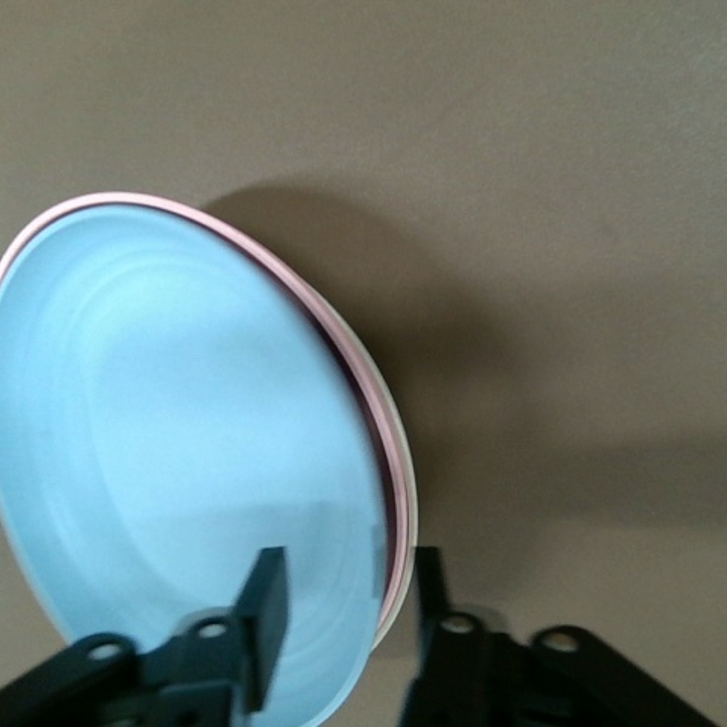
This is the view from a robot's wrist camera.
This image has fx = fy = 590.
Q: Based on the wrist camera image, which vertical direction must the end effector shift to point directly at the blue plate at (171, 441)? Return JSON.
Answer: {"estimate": "up"}
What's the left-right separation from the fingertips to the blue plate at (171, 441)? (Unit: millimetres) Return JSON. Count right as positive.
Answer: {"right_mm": -73}
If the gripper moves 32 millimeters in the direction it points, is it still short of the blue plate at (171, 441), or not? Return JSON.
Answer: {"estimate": true}
